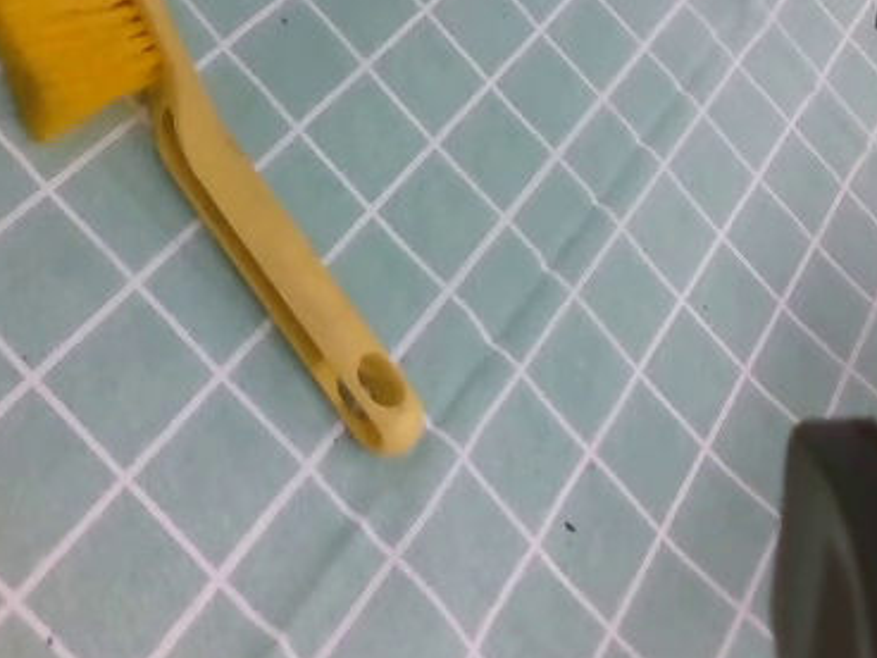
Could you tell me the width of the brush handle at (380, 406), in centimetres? 2.3 centimetres
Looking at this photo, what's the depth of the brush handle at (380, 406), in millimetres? 458 millimetres
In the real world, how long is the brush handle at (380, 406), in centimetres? 14.0 centimetres
